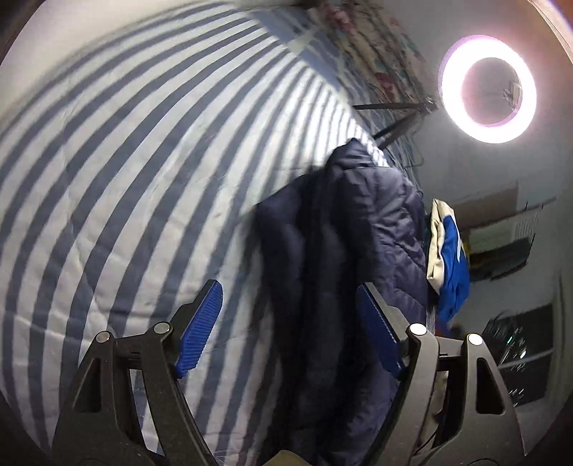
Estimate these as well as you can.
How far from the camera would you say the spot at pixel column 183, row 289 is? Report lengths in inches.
4.7
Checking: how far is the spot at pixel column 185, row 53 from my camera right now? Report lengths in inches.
5.8
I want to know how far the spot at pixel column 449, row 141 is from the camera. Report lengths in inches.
51.0
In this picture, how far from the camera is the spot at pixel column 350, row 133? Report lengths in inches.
14.0
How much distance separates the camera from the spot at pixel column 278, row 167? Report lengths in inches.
7.9
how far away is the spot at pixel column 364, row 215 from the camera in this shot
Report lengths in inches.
7.0
